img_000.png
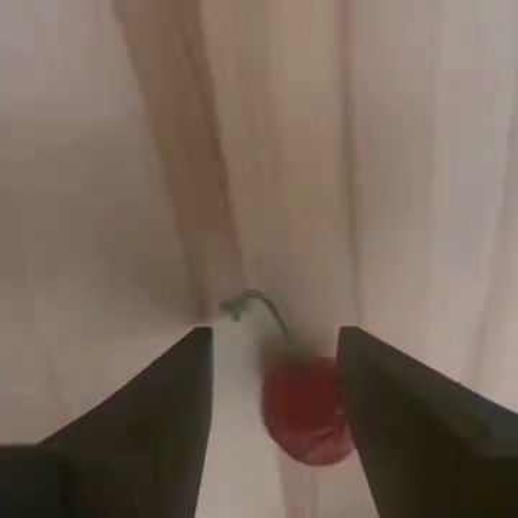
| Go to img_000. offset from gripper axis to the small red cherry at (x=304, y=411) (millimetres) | 5 right / 16 down |
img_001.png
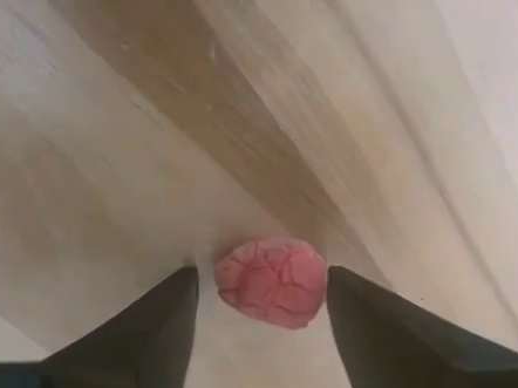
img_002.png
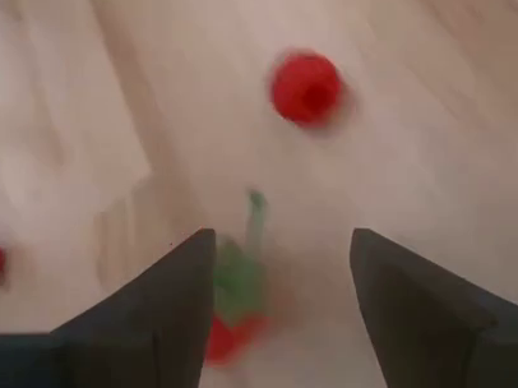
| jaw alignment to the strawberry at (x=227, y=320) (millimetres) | 19 left / 48 down |
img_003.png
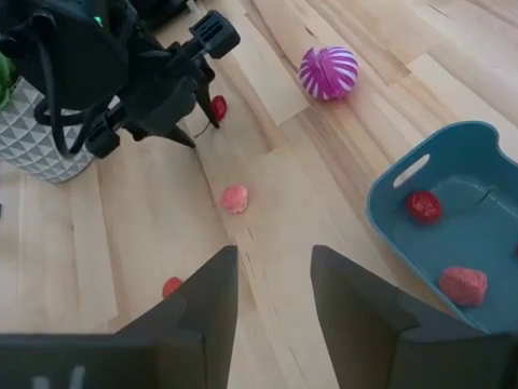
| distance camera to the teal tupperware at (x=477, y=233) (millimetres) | 254 |
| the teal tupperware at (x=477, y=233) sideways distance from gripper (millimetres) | 159 right |
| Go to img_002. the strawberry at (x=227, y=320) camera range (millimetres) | 150 |
